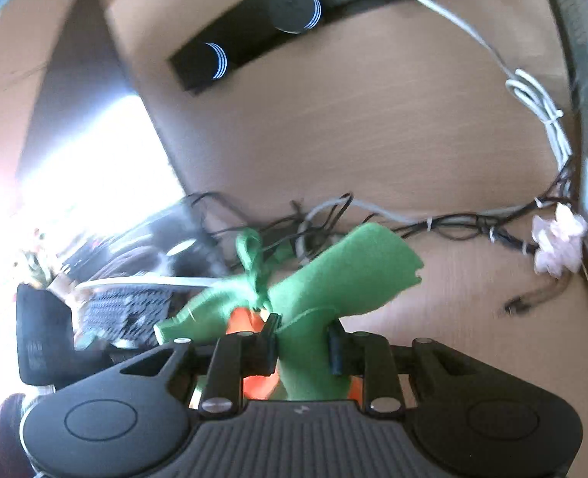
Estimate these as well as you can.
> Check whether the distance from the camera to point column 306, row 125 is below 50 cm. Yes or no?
yes
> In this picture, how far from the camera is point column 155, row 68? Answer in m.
0.409 m
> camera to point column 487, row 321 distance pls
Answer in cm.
24.0 cm
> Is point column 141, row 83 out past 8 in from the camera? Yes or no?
yes
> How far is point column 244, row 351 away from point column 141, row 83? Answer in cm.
56.2 cm
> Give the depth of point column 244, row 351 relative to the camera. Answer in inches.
3.4 in
